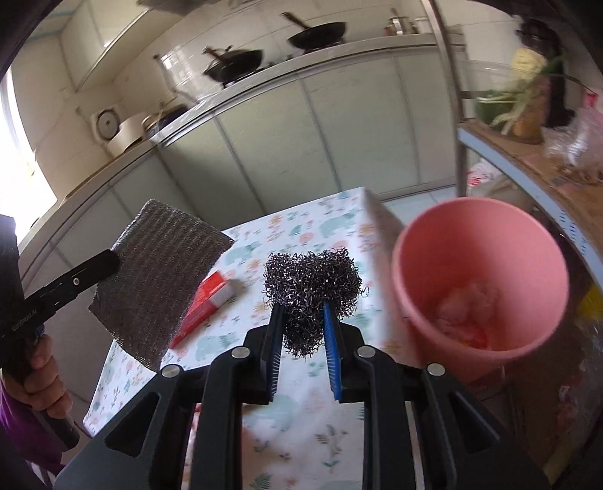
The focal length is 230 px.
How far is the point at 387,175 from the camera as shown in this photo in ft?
3.336

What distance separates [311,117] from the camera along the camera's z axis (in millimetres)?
859

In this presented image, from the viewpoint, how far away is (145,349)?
134 mm

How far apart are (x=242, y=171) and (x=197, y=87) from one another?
2.978 feet

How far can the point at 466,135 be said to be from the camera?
0.391 metres

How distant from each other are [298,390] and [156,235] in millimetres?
184

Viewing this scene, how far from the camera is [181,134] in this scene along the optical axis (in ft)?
2.966

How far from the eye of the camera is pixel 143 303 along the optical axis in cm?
14.2

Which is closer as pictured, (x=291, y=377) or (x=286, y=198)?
(x=291, y=377)

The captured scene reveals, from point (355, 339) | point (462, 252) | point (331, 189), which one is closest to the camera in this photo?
point (355, 339)

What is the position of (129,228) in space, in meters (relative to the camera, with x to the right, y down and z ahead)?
(-0.140, -0.017, 0.150)

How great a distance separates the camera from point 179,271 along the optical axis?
0.160 m

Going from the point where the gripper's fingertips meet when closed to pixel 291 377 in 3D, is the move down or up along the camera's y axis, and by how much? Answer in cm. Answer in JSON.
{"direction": "down", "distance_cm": 8.8}

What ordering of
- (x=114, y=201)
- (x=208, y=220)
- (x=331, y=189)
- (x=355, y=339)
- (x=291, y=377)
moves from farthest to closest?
1. (x=208, y=220)
2. (x=331, y=189)
3. (x=114, y=201)
4. (x=291, y=377)
5. (x=355, y=339)

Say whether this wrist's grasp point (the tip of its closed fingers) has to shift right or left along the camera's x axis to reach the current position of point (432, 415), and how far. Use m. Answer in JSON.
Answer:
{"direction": "right", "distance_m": 0.038}

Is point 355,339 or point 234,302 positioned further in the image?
point 234,302

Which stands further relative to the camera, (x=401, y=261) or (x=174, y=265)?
(x=401, y=261)

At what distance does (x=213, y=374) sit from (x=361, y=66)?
1.015 metres

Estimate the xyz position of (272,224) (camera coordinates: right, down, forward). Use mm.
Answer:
(-51, -42, 395)

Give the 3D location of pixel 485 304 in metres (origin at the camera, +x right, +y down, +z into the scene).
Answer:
(0.318, 0.096, 0.303)

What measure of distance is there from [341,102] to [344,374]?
98.2 centimetres

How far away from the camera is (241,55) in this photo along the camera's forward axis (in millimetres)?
800

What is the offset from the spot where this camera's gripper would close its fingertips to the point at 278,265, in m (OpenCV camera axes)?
(-0.016, -0.026, 0.012)

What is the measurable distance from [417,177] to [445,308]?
86.3 centimetres

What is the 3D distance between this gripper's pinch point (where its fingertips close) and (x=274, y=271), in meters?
0.031

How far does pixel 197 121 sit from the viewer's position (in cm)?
86.7

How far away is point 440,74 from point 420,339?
1.038 meters
